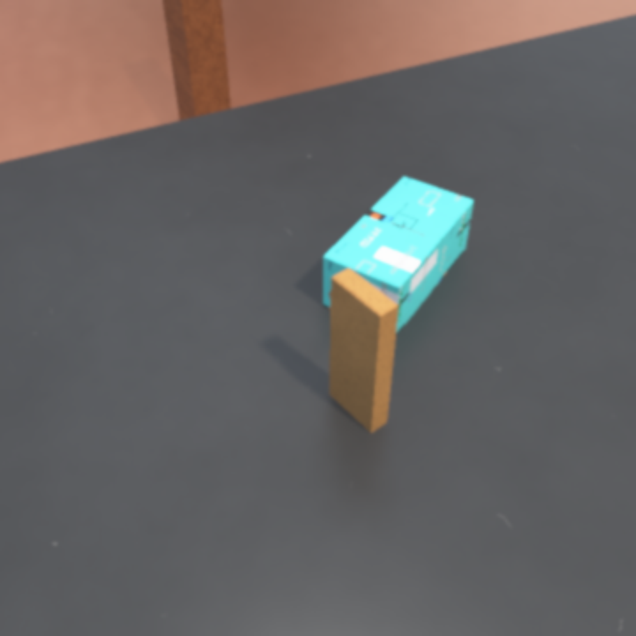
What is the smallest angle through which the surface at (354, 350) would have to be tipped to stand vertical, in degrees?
0
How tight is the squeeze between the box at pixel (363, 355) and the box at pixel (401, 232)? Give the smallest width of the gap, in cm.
4.6
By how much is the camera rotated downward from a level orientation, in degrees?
44
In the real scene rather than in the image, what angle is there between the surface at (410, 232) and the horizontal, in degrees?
0
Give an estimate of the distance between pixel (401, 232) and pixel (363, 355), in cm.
11.4
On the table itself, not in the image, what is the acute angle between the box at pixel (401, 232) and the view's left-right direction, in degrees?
57
